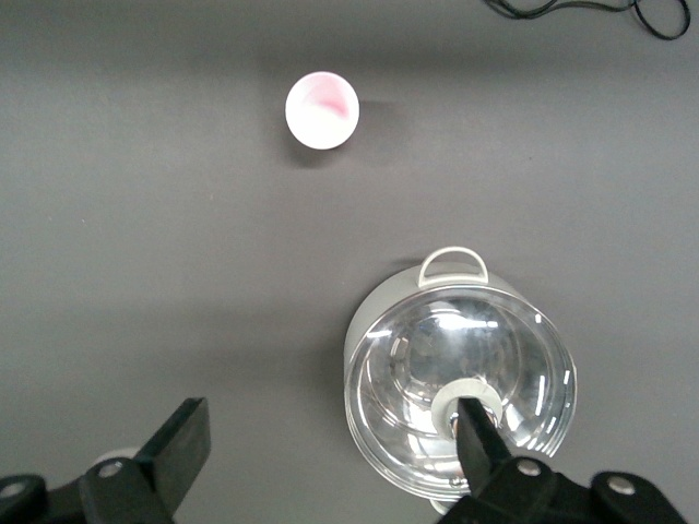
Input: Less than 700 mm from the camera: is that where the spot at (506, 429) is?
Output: Yep
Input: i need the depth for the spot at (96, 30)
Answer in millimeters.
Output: 502
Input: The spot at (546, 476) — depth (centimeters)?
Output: 10.1
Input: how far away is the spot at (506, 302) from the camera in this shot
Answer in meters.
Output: 0.431
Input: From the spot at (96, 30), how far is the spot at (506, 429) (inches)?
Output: 26.6
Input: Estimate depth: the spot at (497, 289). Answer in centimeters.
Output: 41.9
